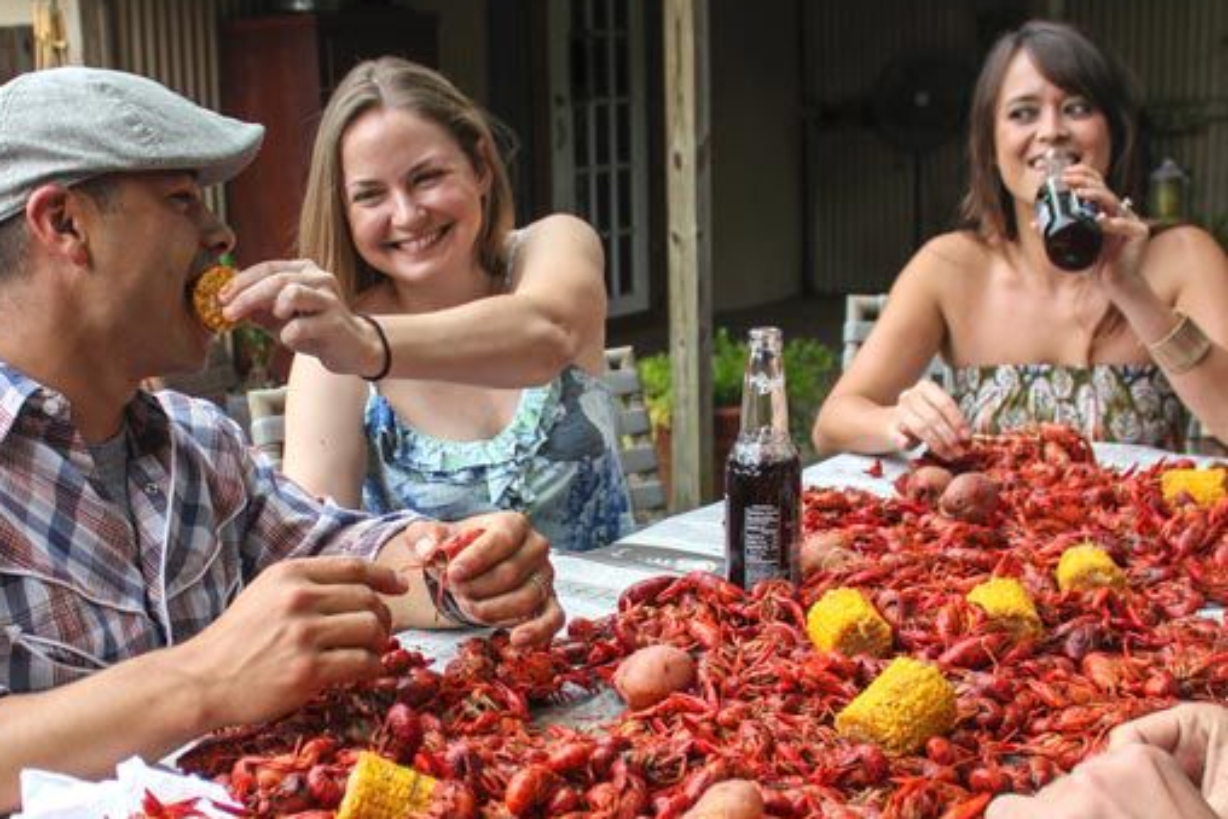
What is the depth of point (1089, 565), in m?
2.77
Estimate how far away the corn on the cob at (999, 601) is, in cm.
251.0
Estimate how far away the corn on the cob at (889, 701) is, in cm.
208.2
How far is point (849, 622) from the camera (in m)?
2.46
